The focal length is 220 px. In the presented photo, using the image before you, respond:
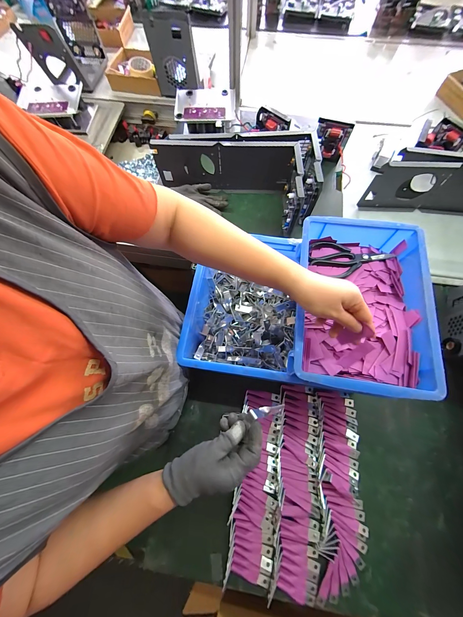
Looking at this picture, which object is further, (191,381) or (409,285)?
(191,381)

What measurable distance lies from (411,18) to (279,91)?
0.566 m

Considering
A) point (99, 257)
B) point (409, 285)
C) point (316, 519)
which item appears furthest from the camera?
point (316, 519)

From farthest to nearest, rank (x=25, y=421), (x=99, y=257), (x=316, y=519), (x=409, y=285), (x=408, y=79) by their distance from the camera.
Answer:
1. (x=408, y=79)
2. (x=316, y=519)
3. (x=409, y=285)
4. (x=99, y=257)
5. (x=25, y=421)

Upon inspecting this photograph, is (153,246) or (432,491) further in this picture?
(432,491)

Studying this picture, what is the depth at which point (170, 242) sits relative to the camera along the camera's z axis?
0.323 metres

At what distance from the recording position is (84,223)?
219 millimetres

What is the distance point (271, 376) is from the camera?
1.310 ft

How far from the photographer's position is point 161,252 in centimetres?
67.1

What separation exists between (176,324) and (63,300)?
0.772 feet

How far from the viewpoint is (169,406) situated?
0.373 m

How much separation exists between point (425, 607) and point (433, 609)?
0.043 feet

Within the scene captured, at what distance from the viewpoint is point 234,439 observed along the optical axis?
0.314 metres

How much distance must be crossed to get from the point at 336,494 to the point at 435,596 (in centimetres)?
23.5

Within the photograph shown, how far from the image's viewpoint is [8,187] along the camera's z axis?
0.512 ft

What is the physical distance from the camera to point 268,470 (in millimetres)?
470

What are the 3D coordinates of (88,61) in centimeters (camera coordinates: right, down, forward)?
(-59.3, -102.2, 92.5)

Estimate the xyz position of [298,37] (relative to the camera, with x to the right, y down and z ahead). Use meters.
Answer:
(0.294, -1.191, 0.981)

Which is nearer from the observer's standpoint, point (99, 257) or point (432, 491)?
point (99, 257)

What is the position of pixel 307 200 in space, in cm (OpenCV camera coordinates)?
(20.0, -28.4, 58.7)

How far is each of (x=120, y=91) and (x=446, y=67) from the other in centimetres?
133.2

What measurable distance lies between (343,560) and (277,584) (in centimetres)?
13.2

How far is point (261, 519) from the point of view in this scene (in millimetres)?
442
